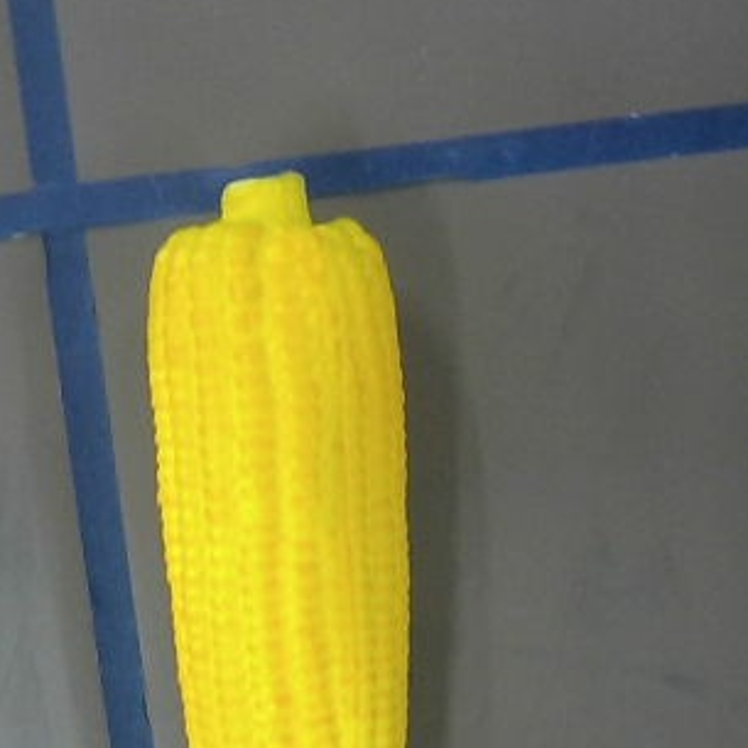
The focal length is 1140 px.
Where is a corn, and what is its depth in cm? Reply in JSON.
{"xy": [275, 383], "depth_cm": 20.8}
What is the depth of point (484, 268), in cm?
25.1
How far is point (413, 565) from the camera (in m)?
0.26
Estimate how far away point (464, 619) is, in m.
0.26
